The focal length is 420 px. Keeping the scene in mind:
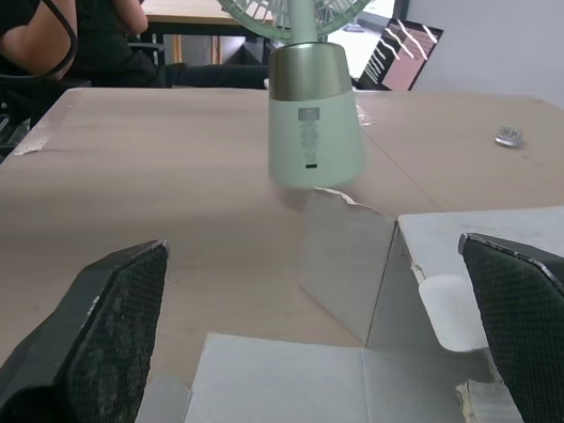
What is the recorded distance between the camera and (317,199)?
22.4cm

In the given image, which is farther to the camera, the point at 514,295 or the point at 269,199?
the point at 269,199

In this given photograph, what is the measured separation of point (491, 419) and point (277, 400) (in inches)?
4.48

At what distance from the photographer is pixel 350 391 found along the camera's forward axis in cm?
20.0

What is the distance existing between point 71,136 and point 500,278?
0.466 metres

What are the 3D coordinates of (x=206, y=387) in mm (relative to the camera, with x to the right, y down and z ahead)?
(-36, 83, 197)

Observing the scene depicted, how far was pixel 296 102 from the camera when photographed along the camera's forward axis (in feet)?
0.989

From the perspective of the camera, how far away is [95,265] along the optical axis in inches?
3.02

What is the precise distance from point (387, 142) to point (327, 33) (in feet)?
0.650

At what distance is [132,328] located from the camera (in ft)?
0.250

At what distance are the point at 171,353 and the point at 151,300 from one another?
139mm

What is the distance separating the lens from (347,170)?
0.319 metres

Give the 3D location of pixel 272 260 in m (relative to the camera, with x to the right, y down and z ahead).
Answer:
(-0.006, 0.033, 0.286)

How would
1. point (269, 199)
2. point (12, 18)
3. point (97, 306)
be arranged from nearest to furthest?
point (97, 306) < point (269, 199) < point (12, 18)

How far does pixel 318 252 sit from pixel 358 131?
0.126m

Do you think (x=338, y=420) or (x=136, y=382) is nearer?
(x=136, y=382)

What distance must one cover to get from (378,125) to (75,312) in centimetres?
51.8

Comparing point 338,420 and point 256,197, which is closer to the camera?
point 338,420

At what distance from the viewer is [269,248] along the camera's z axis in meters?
0.297

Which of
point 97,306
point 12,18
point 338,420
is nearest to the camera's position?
point 97,306

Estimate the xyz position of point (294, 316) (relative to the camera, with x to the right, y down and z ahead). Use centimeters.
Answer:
(0.7, 6.1, 24.1)

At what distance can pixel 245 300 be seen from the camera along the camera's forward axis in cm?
25.0

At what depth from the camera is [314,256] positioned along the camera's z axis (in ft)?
0.803
